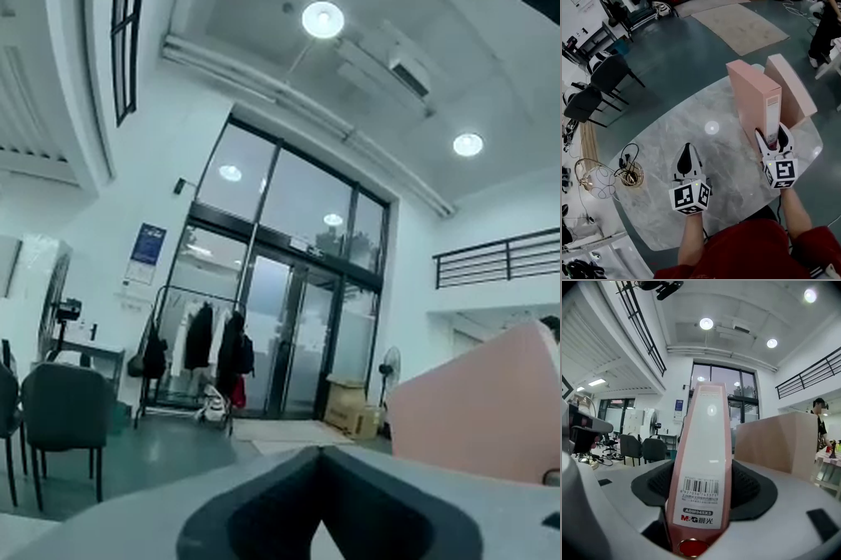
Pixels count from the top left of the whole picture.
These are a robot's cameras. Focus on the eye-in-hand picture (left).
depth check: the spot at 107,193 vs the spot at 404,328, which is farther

The spot at 404,328 is more distant.

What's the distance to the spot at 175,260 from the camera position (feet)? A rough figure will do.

10 ft or so.

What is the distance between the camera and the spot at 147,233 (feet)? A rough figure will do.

Somewhere near 9 ft.

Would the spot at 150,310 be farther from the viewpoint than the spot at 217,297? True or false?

false

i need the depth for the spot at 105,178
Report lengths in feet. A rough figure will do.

It's about 9 ft away.

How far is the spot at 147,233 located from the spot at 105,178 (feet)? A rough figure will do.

Roughly 3 ft.

